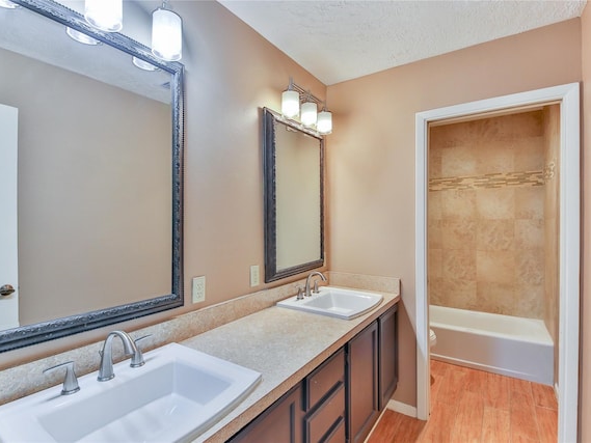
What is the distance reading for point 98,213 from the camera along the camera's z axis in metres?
1.07

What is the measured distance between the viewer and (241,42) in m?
1.66

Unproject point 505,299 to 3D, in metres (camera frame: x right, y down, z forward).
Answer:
(2.23, 0.83, 3.25)

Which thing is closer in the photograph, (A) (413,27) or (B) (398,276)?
(A) (413,27)

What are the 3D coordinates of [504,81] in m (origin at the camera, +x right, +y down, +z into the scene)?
(1.26, -0.85, 1.85)

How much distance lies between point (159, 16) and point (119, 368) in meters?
1.30

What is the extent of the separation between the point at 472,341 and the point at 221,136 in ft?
9.03

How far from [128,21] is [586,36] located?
7.14 feet

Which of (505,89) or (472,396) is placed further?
(472,396)

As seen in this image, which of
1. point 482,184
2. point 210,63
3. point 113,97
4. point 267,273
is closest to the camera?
point 113,97

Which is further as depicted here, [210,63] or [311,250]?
[311,250]

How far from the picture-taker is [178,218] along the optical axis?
131 centimetres

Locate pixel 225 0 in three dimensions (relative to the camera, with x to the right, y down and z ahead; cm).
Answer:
(-35, -111, 150)

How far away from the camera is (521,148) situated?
316 cm

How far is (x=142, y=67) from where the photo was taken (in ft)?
4.01

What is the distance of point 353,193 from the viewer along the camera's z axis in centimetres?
236

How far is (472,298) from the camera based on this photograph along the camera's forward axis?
11.3 ft

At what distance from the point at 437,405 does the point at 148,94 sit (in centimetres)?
270

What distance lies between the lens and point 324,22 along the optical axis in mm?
1681

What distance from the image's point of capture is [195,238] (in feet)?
4.61

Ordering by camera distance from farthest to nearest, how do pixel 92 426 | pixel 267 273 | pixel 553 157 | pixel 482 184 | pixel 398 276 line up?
pixel 482 184, pixel 553 157, pixel 398 276, pixel 267 273, pixel 92 426

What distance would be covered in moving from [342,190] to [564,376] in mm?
1712

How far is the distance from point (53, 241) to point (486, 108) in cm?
231
